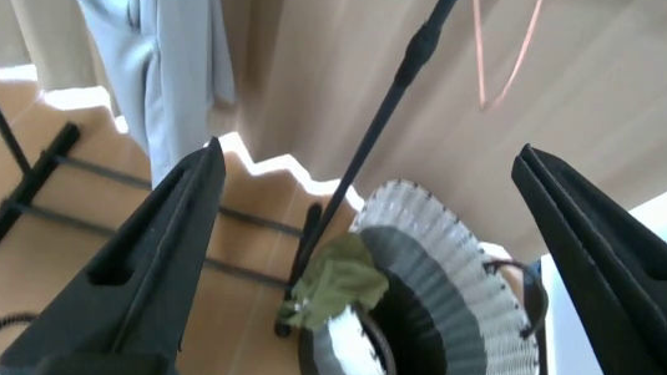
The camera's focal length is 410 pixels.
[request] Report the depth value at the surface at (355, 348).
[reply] Its depth is about 65.2 cm.
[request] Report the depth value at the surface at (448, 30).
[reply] Its depth is about 74.6 cm.
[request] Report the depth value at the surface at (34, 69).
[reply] Its depth is about 95.1 cm.
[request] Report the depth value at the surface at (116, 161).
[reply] Its depth is about 103.8 cm.
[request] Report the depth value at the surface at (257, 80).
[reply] Its depth is about 92.1 cm.
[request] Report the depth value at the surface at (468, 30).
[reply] Its depth is about 74.5 cm.
